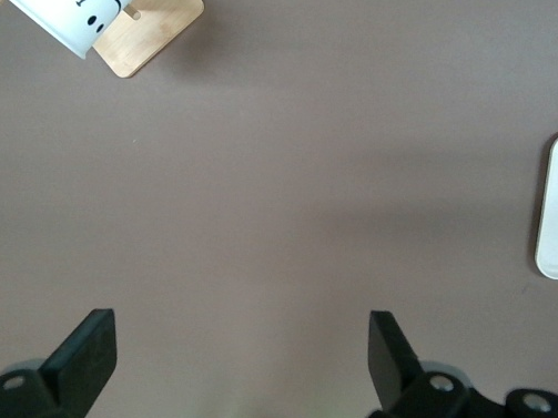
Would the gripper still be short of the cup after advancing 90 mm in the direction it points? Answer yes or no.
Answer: yes
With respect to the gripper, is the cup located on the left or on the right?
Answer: For the cup, it's left.
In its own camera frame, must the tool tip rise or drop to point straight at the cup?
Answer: The gripper should go up.
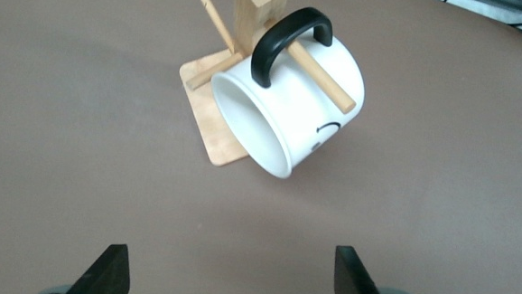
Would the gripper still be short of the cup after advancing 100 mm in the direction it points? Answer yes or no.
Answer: no
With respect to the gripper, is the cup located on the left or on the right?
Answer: For the cup, it's right.
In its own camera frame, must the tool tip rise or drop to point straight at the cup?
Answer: The gripper should go up.
